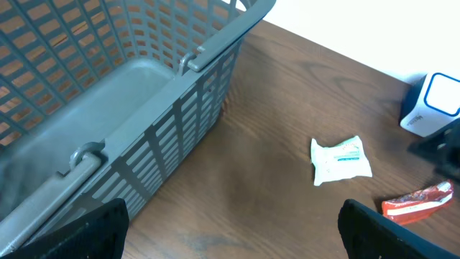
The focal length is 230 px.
[request] Forward gap along the tool axis between gripper tips and the red snack packet seen at <411, 208>?
(a) 424 millimetres (b) 230 millimetres
[reply] b
[request] So is the red snack packet seen at <411, 208> left of the fingers, or right of them?
(a) left (b) right
[reply] b
